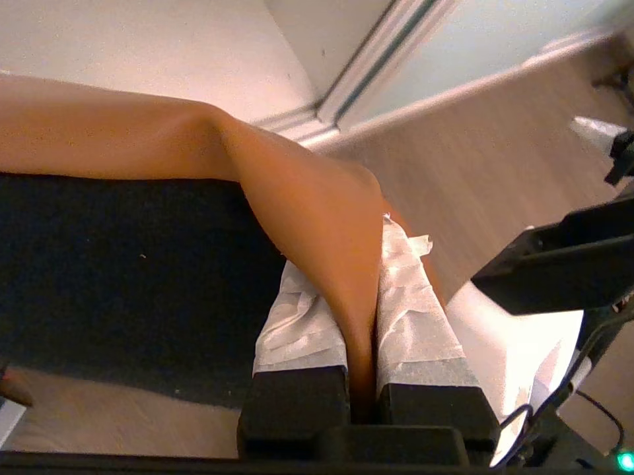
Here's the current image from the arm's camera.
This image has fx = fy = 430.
Give me the range from the camera to point 38,411. Use inches. Its depth is about 28.1 inches.
How far back from the lens is point 317,117? Use inches. I'd say 41.6 inches.
Find the distance between point 434,189 and the camera. Use inches. I'd estimate 51.0 inches.
